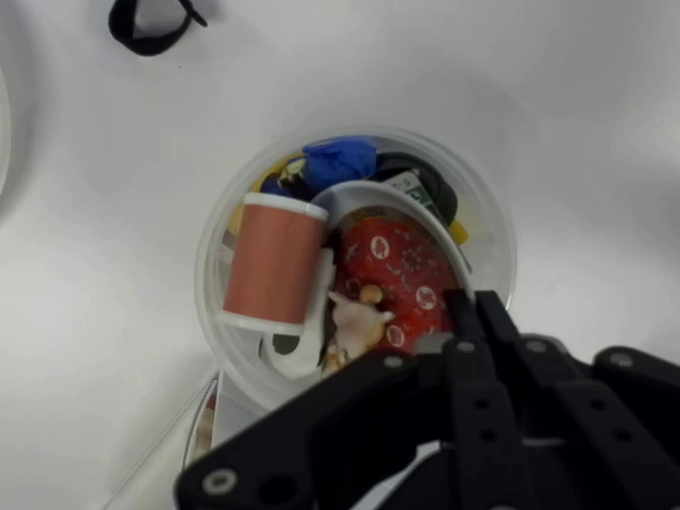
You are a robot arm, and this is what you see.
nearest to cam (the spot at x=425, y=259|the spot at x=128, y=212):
spot at x=425, y=259
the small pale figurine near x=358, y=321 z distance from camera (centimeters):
18.2
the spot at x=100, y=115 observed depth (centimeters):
22.2
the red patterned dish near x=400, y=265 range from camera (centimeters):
18.0
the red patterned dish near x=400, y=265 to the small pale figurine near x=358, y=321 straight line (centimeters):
2.5
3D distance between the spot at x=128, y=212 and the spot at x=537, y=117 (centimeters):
19.9
